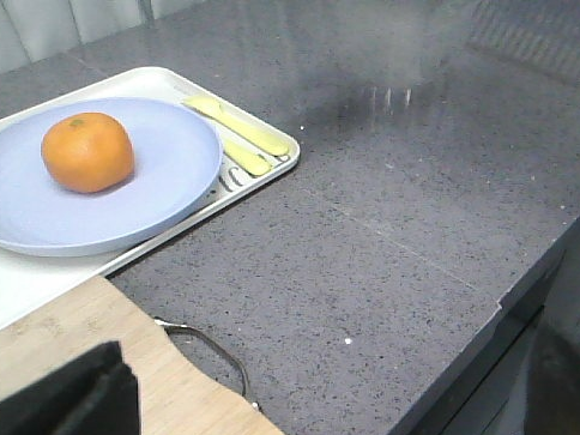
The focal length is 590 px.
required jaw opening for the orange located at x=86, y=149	71 millimetres
